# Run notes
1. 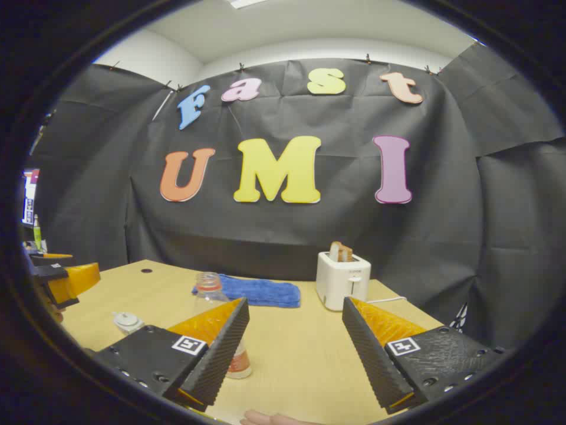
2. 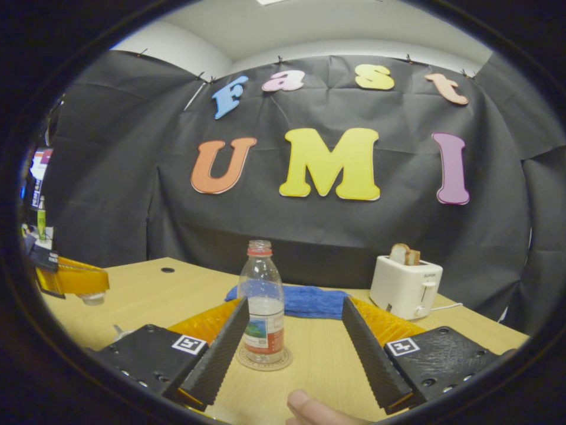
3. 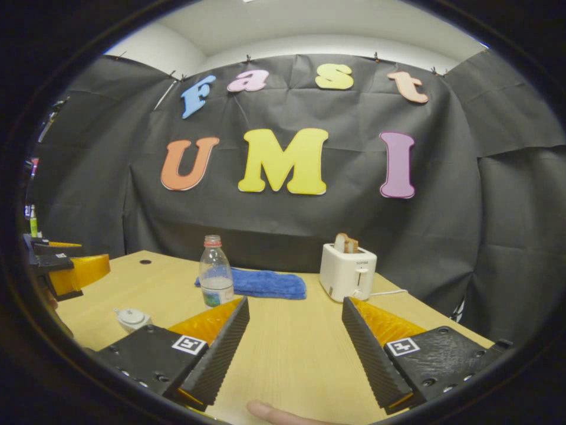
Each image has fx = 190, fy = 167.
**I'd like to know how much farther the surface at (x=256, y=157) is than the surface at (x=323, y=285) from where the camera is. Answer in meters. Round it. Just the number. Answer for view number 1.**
0.25

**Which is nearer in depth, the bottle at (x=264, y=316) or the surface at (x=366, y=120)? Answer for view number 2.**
bottle at (x=264, y=316)

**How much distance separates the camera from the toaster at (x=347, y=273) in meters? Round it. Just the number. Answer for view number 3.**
0.45

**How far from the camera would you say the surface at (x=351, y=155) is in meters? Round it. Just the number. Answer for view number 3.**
0.66

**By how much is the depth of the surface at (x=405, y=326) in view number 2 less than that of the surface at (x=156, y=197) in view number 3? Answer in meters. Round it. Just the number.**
0.79

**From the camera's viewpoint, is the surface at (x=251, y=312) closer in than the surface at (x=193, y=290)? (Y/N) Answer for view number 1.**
Y

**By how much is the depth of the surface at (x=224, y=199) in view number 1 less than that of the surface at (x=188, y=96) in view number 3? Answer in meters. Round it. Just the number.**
0.14

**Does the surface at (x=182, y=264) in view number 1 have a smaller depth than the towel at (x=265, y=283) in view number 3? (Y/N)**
N

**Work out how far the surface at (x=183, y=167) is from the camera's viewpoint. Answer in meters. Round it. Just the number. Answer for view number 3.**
0.85

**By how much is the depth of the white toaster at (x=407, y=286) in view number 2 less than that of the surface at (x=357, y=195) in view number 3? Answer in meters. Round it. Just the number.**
0.32

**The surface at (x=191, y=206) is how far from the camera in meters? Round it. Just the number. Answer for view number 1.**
0.83

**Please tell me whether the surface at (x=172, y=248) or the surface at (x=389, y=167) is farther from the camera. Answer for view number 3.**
surface at (x=172, y=248)

